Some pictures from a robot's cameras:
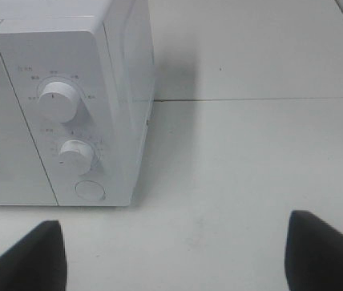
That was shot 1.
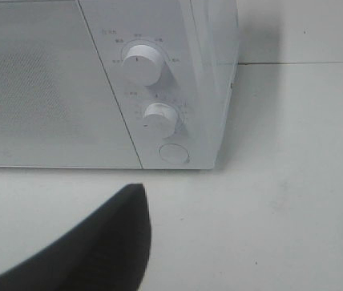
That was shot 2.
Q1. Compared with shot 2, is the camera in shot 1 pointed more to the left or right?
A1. right

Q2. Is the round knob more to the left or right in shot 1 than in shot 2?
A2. left

